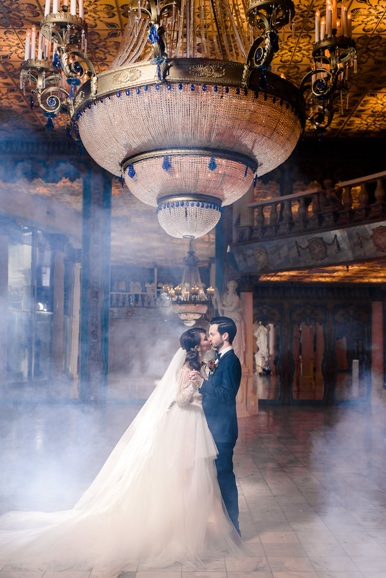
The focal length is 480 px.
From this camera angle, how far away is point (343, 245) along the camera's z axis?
25.0ft

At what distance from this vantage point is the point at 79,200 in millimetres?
14039

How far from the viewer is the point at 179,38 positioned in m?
3.09

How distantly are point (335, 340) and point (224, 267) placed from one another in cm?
356

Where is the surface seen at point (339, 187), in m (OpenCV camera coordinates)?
(2.35, -1.63, 7.75)

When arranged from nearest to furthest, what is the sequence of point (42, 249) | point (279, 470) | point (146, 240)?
1. point (279, 470)
2. point (42, 249)
3. point (146, 240)

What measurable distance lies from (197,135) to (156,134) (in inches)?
9.1

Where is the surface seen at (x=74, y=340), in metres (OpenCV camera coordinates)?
(-3.84, 1.66, 15.59)

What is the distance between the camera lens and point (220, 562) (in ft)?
11.2

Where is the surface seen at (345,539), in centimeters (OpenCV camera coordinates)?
(124, 203, 392)

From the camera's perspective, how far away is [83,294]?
9.52 meters

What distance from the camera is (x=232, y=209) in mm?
10008

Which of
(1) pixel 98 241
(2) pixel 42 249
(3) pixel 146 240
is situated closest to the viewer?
(1) pixel 98 241

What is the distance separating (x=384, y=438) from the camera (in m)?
7.85

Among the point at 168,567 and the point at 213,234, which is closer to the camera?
the point at 168,567

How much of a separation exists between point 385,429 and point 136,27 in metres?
7.83

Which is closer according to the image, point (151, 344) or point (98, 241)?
point (98, 241)

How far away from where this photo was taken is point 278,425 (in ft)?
28.7

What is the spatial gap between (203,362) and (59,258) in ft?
39.9

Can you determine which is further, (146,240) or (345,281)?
(146,240)

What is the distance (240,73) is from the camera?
8.55 ft

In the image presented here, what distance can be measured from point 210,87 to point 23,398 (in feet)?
29.9

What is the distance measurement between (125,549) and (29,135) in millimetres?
8248
